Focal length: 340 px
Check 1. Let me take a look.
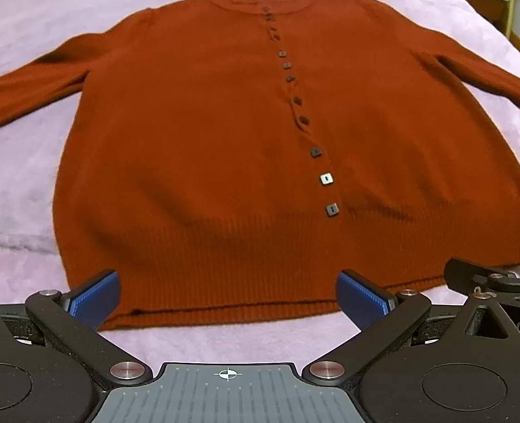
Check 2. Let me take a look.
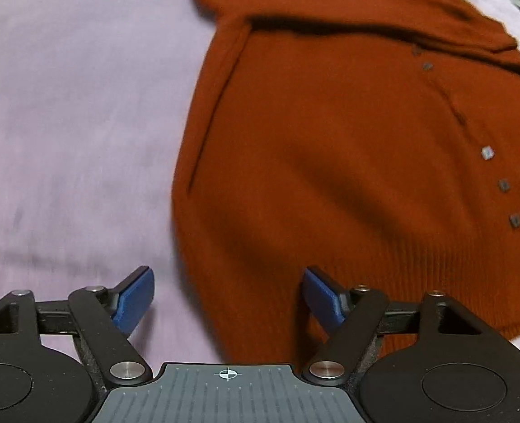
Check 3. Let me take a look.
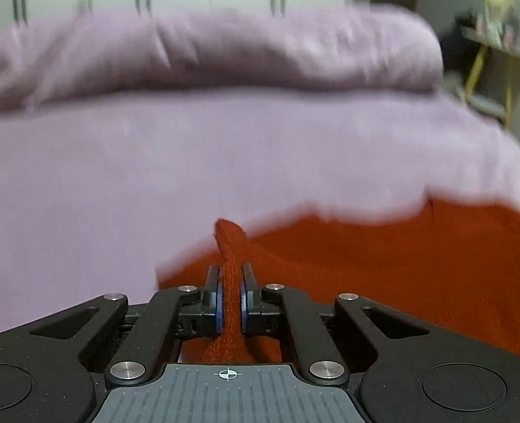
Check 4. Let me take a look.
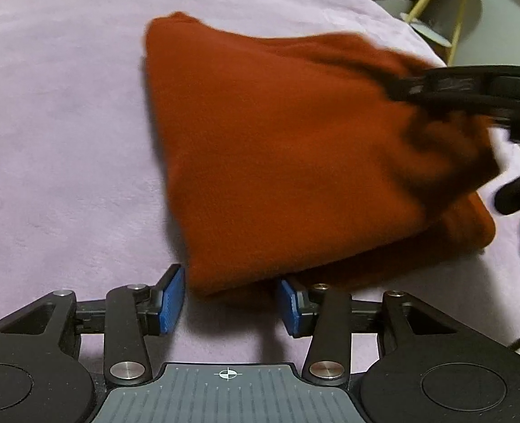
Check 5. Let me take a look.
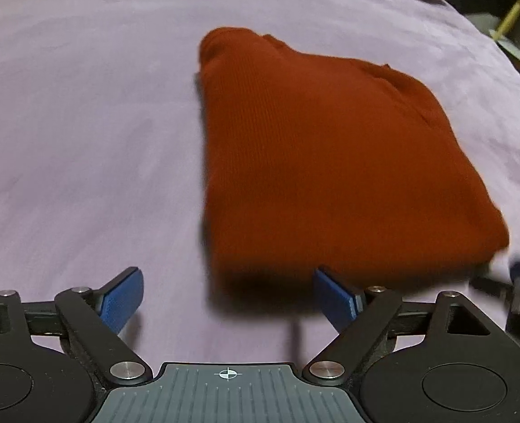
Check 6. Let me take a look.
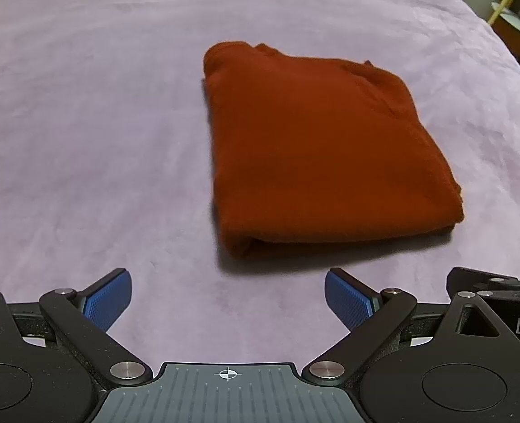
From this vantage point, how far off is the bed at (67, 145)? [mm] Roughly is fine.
Approx. 309mm
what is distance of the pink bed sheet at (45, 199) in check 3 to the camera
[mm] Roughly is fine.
Approx. 337mm
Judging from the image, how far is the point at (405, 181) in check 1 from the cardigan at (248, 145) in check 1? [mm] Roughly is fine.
Approx. 148mm
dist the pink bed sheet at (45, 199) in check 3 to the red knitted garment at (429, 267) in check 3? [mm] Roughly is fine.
Approx. 408mm
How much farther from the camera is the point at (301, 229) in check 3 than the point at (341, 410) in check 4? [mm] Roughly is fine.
249mm
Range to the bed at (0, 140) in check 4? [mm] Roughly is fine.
Approx. 179mm
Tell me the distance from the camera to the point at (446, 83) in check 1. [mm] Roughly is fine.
Approx. 374mm
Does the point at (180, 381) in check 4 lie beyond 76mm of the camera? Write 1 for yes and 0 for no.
0
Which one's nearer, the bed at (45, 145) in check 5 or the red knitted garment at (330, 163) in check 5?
The red knitted garment
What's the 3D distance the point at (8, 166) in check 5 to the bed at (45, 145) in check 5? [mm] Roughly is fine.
Approx. 36mm
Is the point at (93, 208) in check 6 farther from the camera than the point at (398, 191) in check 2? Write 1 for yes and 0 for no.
1
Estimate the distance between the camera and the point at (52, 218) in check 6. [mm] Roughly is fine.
Approx. 262mm
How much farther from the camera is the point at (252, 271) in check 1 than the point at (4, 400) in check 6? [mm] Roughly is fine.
205mm
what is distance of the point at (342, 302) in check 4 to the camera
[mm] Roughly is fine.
Approx. 97mm
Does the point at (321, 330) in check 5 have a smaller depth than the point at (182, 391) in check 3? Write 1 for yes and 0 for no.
0
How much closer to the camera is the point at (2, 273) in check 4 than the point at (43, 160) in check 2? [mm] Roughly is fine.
61mm
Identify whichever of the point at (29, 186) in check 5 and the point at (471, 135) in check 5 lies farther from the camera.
The point at (471, 135) in check 5
